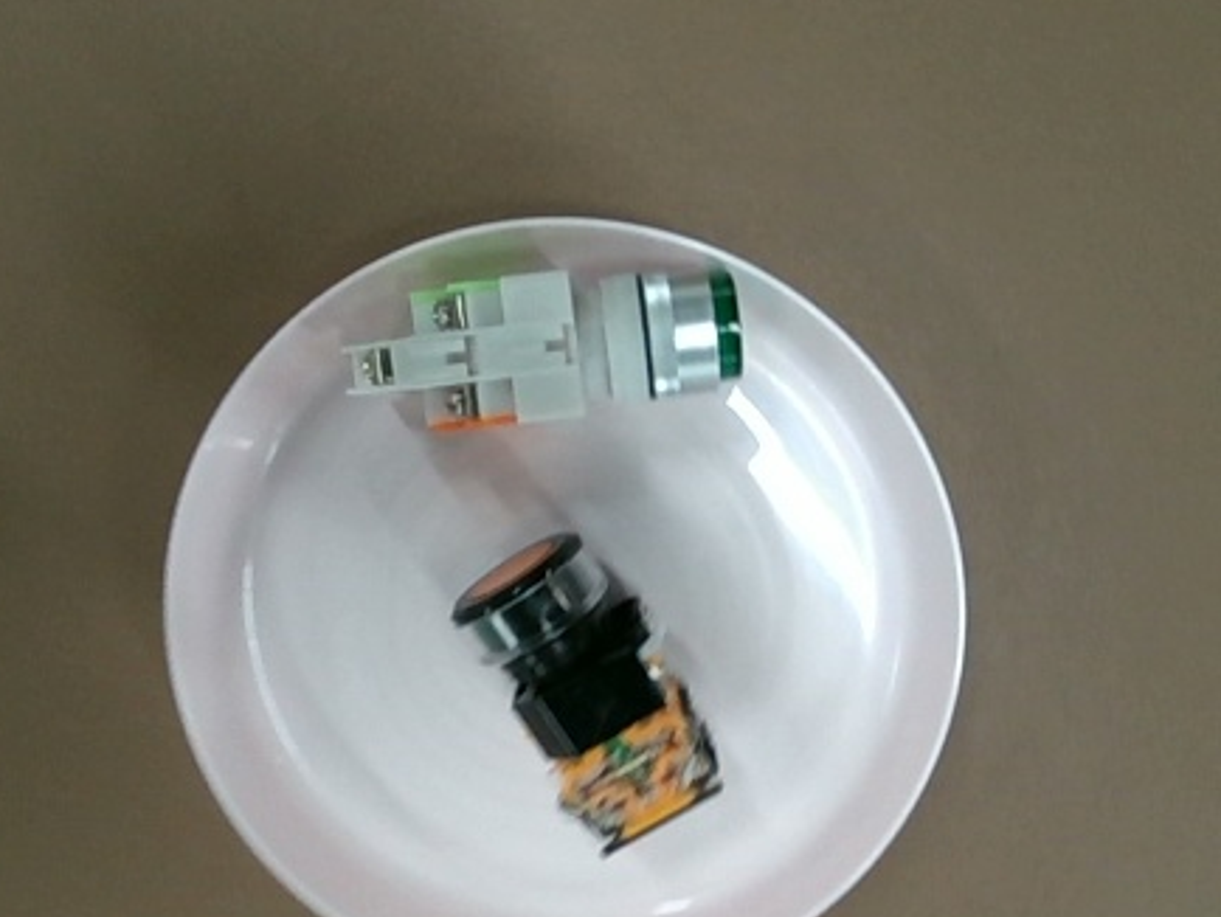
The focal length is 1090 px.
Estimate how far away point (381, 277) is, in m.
0.237
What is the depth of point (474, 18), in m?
0.243
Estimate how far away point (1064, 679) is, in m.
0.265
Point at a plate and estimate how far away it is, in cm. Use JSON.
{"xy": [775, 516], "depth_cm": 25.7}
